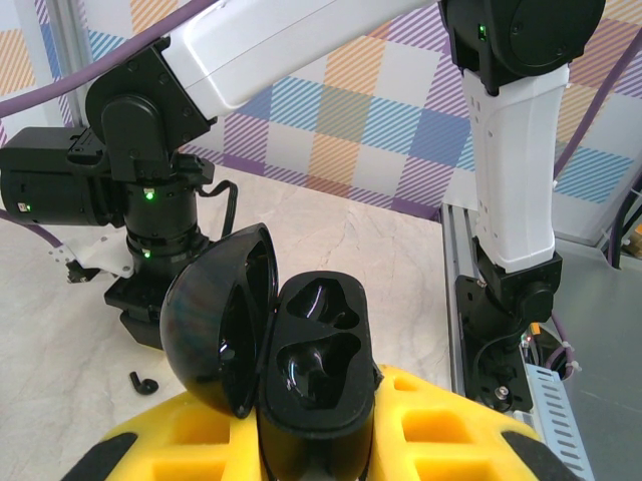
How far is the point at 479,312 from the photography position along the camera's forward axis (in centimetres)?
46.5

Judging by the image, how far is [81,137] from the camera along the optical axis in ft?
0.919

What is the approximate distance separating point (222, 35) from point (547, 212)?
29.9 cm

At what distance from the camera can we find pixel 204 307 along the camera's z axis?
64 mm

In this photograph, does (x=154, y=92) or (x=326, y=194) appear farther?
(x=326, y=194)

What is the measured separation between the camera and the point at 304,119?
28.44 inches

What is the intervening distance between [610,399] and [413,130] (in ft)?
1.565

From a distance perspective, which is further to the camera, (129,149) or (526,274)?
(526,274)

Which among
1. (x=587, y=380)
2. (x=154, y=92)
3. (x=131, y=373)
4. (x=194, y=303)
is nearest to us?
(x=194, y=303)

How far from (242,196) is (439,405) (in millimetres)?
614

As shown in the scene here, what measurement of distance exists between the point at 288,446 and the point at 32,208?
11.75 inches

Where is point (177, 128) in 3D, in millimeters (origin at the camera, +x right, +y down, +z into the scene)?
(-88, -72, 250)

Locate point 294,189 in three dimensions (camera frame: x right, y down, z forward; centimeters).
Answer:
(-3.7, -9.3, 70.2)

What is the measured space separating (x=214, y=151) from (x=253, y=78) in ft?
1.925

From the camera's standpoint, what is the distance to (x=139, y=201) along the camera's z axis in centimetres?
28.8

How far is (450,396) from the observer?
7.2 cm

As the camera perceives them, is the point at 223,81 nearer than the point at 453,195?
Yes

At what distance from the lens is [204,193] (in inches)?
13.11

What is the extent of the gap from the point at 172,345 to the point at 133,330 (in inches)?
13.17

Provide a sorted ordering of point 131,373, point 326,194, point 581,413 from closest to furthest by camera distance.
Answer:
point 131,373 < point 581,413 < point 326,194

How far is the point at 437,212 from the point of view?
761 mm

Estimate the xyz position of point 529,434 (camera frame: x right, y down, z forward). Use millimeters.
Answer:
(33, 30, 61)

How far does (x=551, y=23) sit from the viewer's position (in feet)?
0.744
